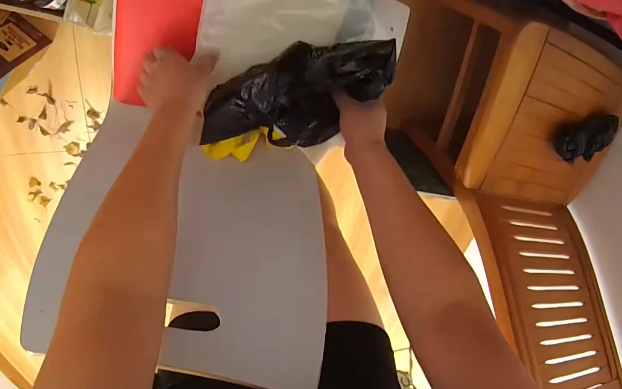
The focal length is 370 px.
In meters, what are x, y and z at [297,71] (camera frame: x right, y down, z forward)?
(-0.015, -0.178, 0.517)

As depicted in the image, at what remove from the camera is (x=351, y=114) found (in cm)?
50.6

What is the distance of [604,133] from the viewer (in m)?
0.669

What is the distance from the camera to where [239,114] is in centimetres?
52.2

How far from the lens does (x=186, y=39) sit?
0.489 meters

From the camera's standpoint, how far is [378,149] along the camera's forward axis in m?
0.460

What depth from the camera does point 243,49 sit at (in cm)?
51.9

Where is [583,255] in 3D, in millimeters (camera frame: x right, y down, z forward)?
(693, 118, 745)

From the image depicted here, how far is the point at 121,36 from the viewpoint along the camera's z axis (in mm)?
479

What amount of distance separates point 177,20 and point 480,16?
65.0 cm

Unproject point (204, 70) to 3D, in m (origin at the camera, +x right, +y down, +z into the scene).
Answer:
(-0.136, -0.169, 0.463)

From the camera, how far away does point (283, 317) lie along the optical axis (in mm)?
404

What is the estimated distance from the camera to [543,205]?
804 millimetres

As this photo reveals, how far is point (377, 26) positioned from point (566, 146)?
471 mm
